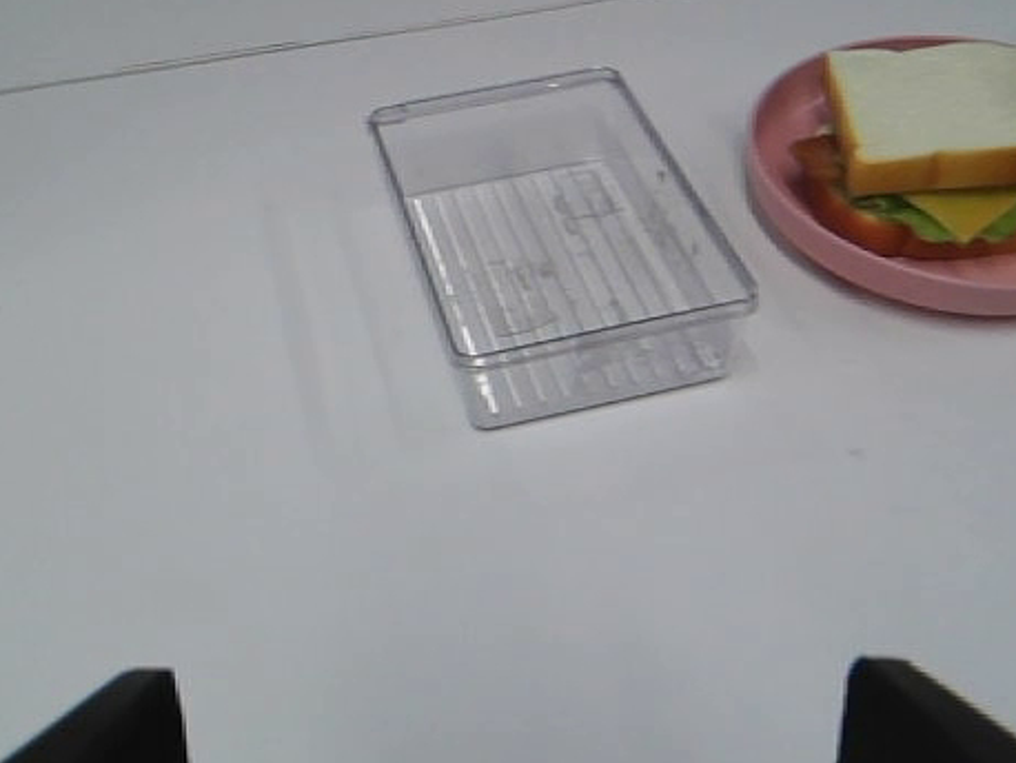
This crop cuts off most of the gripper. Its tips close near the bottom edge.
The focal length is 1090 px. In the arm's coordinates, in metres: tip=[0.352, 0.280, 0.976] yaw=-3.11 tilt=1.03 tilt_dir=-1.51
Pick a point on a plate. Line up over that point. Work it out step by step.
Plate: pixel (1012, 285)
Going straight down, the gripper lands: below the image
Gap right in the image ≈ 0.220 m
Gap up in the image ≈ 0.312 m
Image right, in the arm's axes = (cos(yaw), sin(yaw)) = (cos(-3.11), sin(-3.11)) = (-1.000, -0.032)
Image up, in the arm's axes = (-sin(yaw), cos(yaw)) = (0.032, -1.000)
Move = gap right × image right + gap up × image up = 0.220 × (-1.000, -0.032) + 0.312 × (0.032, -1.000) = (-0.210, -0.319) m
Goal = tip + move = (0.352, 0.280) + (-0.210, -0.319) = (0.142, -0.039) m
Length of the move = √((-0.210)² + (-0.319)²) = 0.382 m
Lined up to begin with (within 0.02 m)? 0.382 ≥ 0.02, so no
